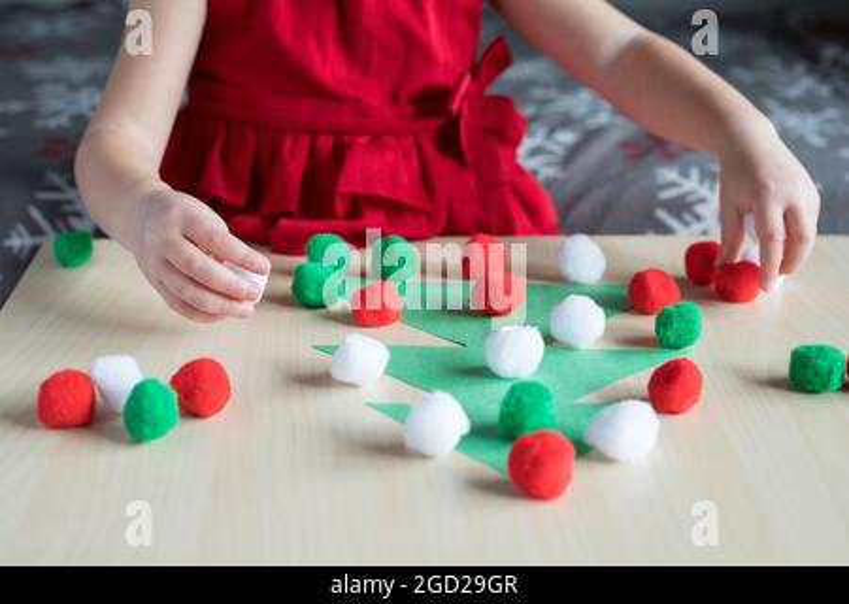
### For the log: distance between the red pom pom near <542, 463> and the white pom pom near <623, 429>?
1.6 inches

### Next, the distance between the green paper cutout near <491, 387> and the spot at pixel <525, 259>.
6.3 inches

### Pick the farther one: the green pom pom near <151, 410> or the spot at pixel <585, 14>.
the spot at pixel <585, 14>

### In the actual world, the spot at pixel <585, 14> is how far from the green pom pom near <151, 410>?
15.7 inches

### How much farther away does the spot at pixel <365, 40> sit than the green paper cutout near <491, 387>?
9.2 inches

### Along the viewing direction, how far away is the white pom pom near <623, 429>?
27.2 inches

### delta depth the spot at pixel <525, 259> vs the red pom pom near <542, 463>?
9.3 inches

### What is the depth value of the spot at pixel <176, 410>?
28.3 inches

